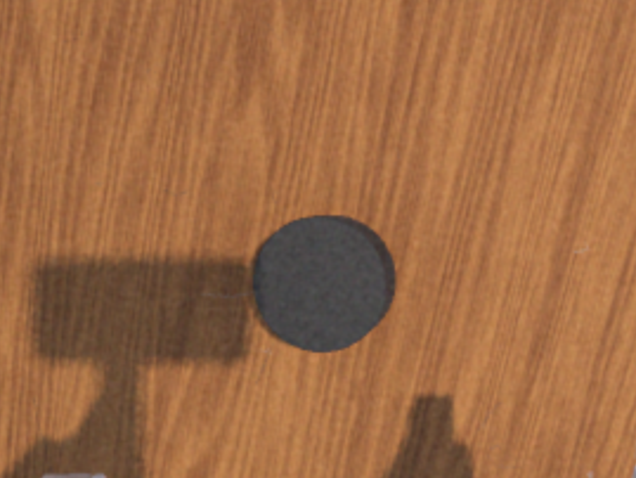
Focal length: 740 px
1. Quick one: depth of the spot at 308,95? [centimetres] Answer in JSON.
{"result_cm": 28.1}
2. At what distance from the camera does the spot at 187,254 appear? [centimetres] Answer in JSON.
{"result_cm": 29.8}
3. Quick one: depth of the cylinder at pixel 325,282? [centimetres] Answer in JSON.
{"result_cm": 26.1}
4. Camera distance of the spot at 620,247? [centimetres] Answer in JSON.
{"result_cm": 25.4}
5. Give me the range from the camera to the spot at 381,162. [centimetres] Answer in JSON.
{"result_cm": 27.5}
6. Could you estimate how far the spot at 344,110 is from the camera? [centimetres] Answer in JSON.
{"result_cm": 27.8}
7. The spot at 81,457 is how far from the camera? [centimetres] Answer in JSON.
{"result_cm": 31.6}
